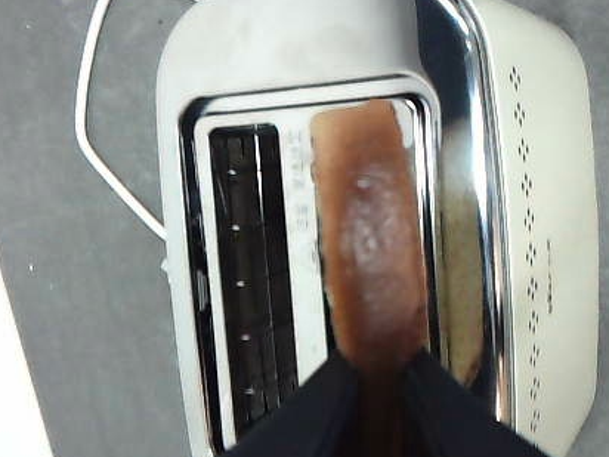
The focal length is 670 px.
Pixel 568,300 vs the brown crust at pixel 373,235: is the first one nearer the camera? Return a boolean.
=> false
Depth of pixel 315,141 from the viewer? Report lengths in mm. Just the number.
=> 120
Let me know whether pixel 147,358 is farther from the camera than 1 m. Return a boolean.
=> false
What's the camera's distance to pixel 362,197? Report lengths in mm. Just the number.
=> 112
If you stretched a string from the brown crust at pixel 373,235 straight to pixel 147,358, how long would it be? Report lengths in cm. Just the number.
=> 52.2
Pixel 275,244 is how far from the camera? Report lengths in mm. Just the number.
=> 318
